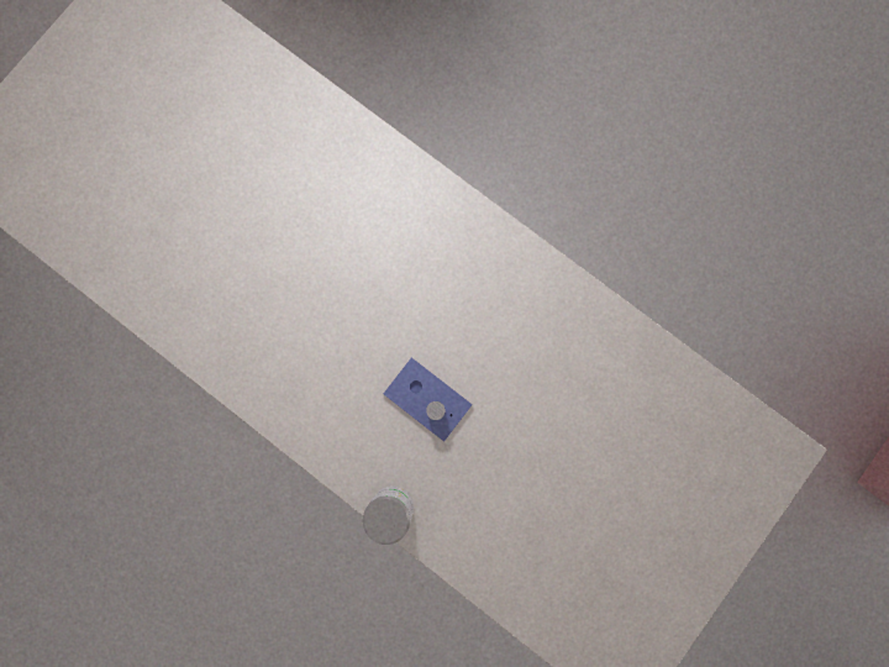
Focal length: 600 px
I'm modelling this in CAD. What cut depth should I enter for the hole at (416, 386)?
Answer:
about 0.9 centimeters
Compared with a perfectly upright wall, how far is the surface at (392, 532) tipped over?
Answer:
about 89 degrees
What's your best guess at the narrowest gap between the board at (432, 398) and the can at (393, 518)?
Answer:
about 10.7 centimeters
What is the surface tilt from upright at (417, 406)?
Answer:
about 90 degrees
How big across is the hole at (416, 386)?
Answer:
about 2.2 centimeters
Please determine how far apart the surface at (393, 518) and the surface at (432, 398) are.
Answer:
about 21.7 centimeters
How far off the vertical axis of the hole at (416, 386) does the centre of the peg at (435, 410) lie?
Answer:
about 5.3 centimeters
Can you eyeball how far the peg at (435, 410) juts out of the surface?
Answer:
about 4.0 centimeters
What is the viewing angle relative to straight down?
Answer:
about 6 degrees
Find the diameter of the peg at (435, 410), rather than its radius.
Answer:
about 3.1 centimeters
